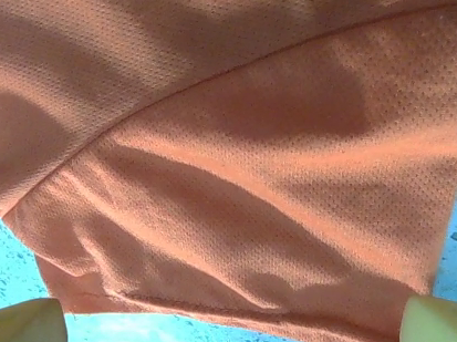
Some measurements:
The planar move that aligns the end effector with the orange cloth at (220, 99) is 3 mm left and 32 mm up.
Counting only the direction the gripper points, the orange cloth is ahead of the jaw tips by 52 mm.
